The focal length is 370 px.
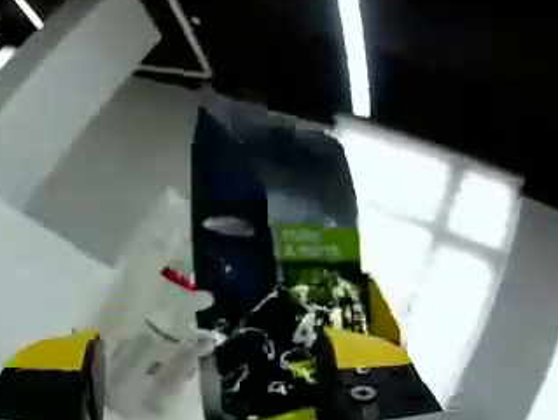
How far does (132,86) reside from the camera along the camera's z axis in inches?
148.08

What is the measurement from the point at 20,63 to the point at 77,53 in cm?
50.9

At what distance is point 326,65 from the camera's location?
274.6cm

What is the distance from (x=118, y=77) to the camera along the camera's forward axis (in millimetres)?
2791

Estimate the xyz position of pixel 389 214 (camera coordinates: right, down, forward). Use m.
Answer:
(0.803, 0.045, 2.615)

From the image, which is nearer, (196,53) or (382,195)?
(382,195)

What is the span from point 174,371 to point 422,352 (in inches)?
89.41

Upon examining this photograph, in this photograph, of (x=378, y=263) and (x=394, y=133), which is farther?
(x=394, y=133)

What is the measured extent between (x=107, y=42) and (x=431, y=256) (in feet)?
9.744

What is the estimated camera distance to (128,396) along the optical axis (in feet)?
0.866

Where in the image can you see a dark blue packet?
[275,284]

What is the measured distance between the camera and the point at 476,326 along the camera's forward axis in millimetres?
2163

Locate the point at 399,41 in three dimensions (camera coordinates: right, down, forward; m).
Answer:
(0.872, -1.100, 2.255)

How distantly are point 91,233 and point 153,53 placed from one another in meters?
1.933

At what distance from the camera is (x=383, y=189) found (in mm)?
2704

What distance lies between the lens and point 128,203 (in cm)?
303.6

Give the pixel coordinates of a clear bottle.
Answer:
[149, 328]

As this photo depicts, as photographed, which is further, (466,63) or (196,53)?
(196,53)

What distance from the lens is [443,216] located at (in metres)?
2.536
